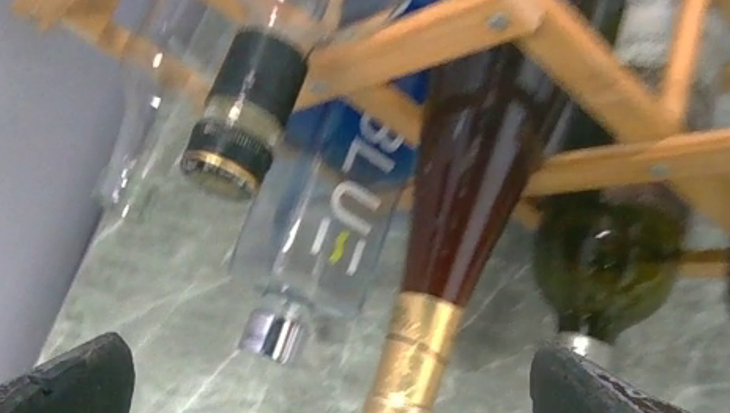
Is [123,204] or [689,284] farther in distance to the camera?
[689,284]

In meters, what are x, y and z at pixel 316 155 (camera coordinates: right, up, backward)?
(-0.026, 0.026, -0.358)

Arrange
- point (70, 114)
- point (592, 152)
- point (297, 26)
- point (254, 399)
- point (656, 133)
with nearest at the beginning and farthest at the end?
1. point (297, 26)
2. point (656, 133)
3. point (592, 152)
4. point (254, 399)
5. point (70, 114)

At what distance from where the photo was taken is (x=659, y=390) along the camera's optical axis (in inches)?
15.73

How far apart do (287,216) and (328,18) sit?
0.120 m

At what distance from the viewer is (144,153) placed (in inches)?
12.80

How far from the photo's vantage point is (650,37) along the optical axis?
13.98 inches

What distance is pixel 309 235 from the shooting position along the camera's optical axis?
1.132 feet

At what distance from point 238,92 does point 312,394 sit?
0.239m

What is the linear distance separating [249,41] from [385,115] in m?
0.109

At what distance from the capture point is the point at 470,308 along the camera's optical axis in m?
0.428

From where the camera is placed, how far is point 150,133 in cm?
32.7

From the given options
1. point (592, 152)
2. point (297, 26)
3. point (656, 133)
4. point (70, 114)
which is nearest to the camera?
point (297, 26)

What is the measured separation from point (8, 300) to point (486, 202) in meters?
0.319

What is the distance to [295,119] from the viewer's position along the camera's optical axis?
15.21 inches

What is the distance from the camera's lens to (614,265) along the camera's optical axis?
33.1cm

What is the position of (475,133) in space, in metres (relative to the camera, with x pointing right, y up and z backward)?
(0.048, 0.031, -0.300)

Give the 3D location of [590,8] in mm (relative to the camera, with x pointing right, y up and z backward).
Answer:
(101, 88, -315)

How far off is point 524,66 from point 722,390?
0.241m

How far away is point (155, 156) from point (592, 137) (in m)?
0.206

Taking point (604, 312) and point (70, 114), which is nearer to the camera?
point (604, 312)

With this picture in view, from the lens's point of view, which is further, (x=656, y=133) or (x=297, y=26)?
(x=656, y=133)

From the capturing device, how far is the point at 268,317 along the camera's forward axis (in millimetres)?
349
